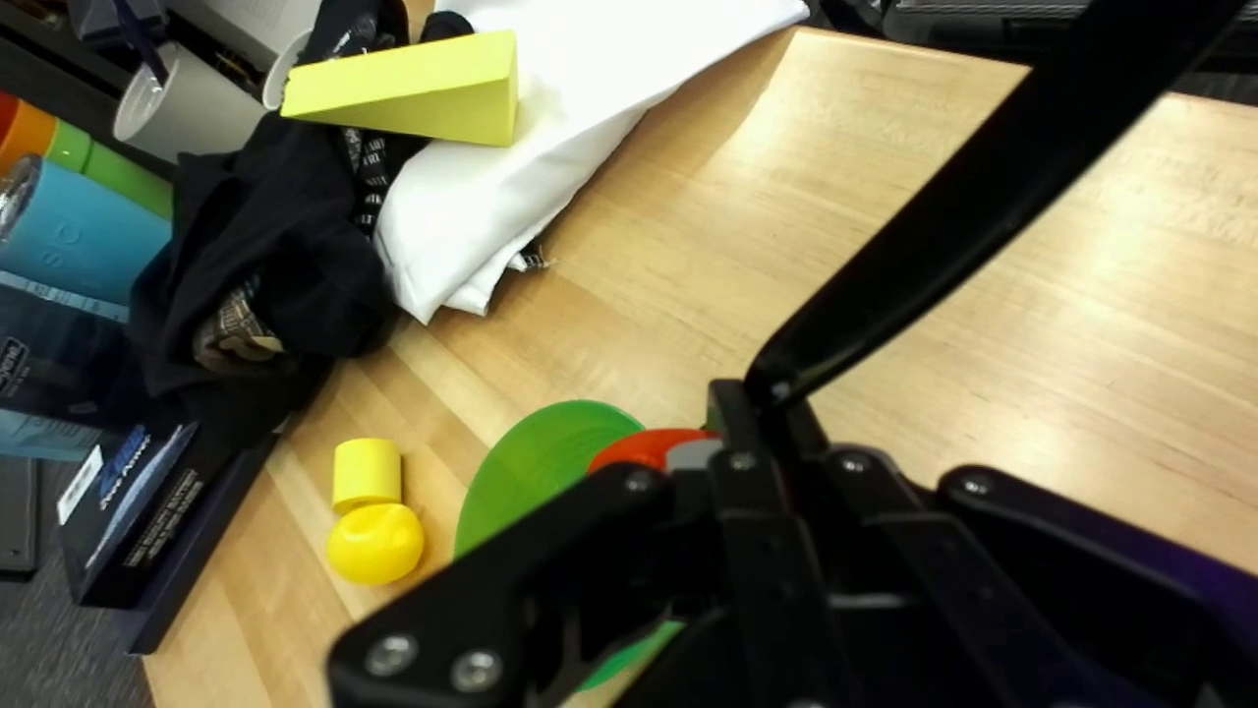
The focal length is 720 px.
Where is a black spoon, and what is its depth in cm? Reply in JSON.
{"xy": [884, 262], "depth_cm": 11.3}
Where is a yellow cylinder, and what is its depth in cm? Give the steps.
Pixel: (368, 475)
Opposite edges: (367, 438), (367, 504)
Apparent size = 504 − 438 = 66 px
Physical size ≈ 3.9 cm
Depth = focal length × physical size / apparent size = 720 × 3.9 / 66 = 42.5 cm
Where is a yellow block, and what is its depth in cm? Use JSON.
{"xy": [413, 88], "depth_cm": 43.0}
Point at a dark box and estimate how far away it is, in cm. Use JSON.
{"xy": [128, 520], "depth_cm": 50.3}
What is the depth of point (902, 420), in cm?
28.8
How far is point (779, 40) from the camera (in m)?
0.394
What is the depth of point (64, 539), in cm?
54.8
